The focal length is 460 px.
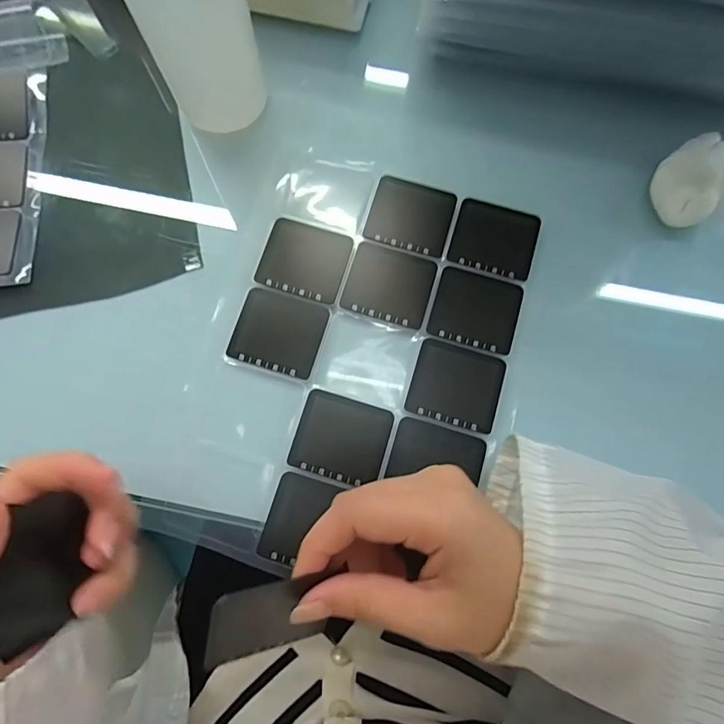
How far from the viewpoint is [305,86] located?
34.0 cm

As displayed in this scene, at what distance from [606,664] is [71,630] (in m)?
0.245

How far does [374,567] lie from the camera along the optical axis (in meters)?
0.228

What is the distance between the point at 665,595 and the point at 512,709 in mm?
157

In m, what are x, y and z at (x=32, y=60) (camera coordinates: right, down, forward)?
(-0.236, -0.216, 0.330)

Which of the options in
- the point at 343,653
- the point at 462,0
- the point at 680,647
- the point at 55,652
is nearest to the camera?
the point at 680,647

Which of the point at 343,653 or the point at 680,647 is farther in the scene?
the point at 343,653

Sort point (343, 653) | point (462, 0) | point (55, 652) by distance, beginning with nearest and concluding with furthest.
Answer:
point (55, 652)
point (462, 0)
point (343, 653)

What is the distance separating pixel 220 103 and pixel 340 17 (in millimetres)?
112

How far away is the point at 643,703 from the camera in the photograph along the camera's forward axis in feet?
0.644

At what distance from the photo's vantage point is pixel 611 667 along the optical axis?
7.91 inches

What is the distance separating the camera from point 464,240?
315 mm

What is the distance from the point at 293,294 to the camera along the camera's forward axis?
30.5 centimetres

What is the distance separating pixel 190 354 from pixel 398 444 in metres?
0.144

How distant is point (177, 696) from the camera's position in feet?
1.090

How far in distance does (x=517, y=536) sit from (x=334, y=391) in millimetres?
138

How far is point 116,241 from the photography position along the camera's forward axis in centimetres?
30.9

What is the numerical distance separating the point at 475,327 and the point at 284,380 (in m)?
0.128

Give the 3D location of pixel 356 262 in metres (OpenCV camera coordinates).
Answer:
(-0.003, -0.067, 0.310)

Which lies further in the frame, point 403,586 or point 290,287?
point 290,287

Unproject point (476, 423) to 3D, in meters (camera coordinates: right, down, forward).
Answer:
(0.071, 0.038, 0.287)

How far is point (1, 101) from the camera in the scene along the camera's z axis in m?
0.326
